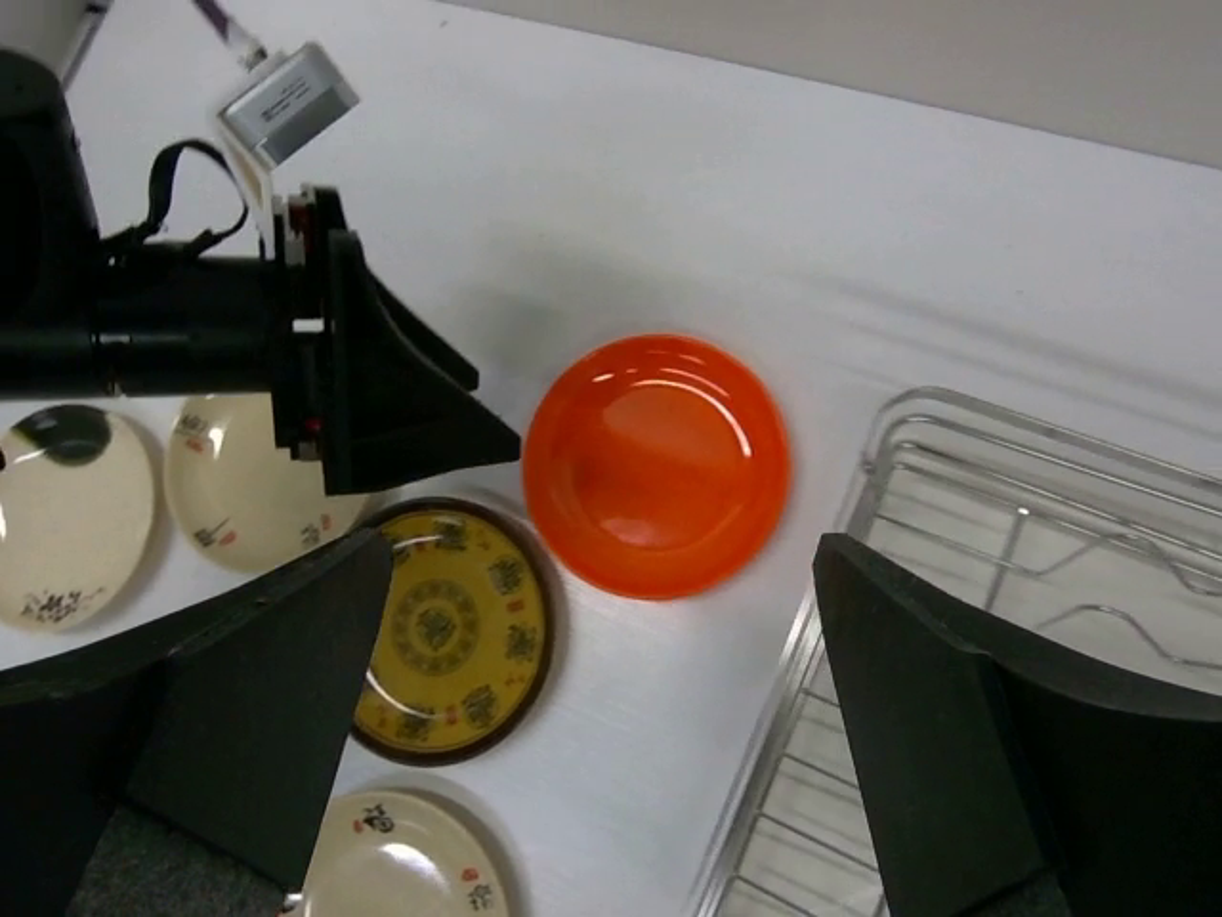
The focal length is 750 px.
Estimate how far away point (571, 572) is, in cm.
42.5
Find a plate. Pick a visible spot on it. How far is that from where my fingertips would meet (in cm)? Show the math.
Where the fingertips would meet: at (598, 549), depth ≈ 14.9 cm
Plate: at (659, 465), depth ≈ 43.4 cm
Ahead = object depth - fingertip depth = 43.4 - 14.9 = 28.5 cm
Right of the fingertips ≈ 2.4 cm
Down from the fingertips ≈ -1.2 cm
Straight-line distance = sqrt(ahead^2 + right^2 + down^2) = sqrt(28.5^2 + 2.4^2 + (-1.2)^2) = 28.6 cm
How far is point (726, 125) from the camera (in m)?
0.473
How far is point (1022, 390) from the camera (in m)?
0.409
